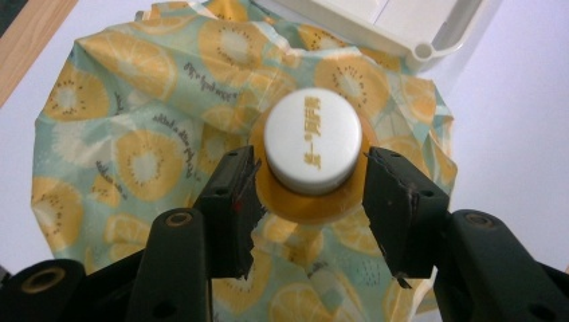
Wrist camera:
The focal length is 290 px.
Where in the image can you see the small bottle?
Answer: x=312, y=141
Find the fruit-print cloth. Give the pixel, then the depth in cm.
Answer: x=134, y=146, 18.7cm
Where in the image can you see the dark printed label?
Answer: I can't tell, because I don't see any dark printed label.
